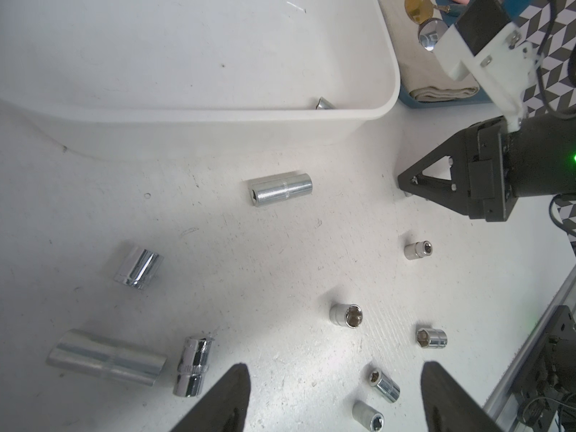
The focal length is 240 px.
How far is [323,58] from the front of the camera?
0.259 meters

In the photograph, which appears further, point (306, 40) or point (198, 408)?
point (306, 40)

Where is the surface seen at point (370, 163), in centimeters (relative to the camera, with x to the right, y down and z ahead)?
(8.6, -5.0, 24.2)

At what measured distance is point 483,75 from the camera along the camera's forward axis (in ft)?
0.541

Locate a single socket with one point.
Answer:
[323,103]

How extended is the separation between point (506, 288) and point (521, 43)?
0.888 ft

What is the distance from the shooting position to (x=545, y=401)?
240mm

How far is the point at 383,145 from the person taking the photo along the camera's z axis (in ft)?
0.835

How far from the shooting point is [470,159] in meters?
0.170

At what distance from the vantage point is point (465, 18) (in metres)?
0.164

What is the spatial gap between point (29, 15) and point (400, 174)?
287 mm

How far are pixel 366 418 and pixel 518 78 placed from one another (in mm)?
257

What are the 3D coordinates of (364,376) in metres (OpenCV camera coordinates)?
(0.064, 0.125, 0.189)

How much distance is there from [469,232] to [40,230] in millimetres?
383

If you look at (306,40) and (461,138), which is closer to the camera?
(461,138)

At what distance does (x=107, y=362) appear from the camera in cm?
13.1

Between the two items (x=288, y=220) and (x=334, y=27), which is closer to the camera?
(x=288, y=220)

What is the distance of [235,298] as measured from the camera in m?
0.172
